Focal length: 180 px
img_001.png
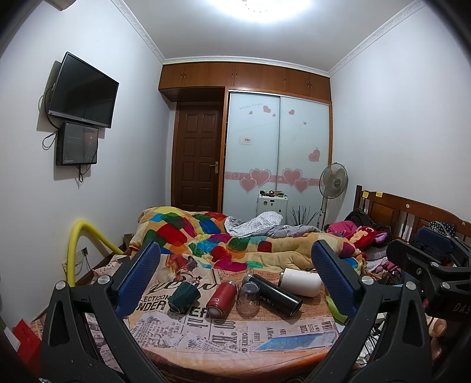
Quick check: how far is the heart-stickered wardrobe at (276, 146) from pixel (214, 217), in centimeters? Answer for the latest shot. Best guess: 145 cm.
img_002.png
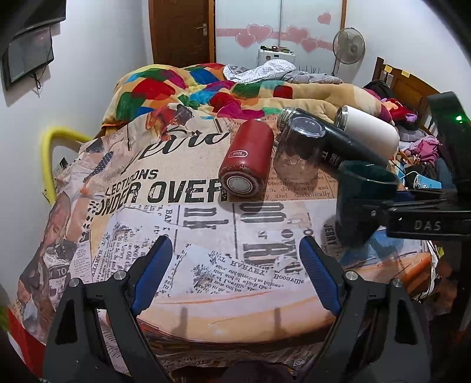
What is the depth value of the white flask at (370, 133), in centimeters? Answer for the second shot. 25 cm, roughly.
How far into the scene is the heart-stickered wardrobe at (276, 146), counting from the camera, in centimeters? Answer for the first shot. 233 cm.
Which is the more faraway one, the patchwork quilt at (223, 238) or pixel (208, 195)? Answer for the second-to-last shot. pixel (208, 195)
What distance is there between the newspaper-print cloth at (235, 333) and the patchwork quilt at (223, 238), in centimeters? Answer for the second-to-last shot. Approximately 72 cm.
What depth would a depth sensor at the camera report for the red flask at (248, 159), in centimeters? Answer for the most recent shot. The red flask at (248, 159) sits about 20 cm away.
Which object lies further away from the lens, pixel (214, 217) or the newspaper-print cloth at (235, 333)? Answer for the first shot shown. Pixel (214, 217), I'd say.
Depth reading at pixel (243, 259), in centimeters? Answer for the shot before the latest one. 90 cm, roughly.
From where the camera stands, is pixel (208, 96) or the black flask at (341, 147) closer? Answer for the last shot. The black flask at (341, 147), it seems.
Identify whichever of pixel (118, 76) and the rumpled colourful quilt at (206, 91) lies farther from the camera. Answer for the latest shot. Pixel (118, 76) is further.
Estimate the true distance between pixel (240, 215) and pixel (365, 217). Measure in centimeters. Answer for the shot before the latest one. About 159 cm, straight-line.
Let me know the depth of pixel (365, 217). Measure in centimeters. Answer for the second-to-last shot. Close to 127 cm.
